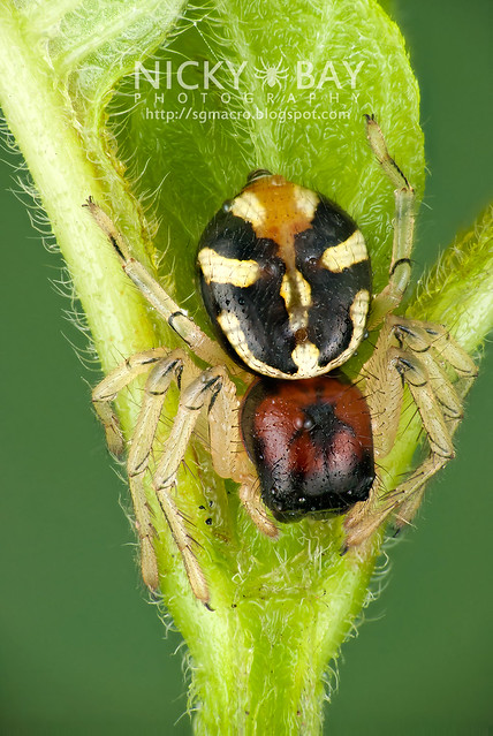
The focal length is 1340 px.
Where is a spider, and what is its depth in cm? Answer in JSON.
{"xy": [289, 369], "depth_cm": 3.2}
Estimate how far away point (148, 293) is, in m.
0.029
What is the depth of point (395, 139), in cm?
2.9
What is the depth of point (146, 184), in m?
0.029
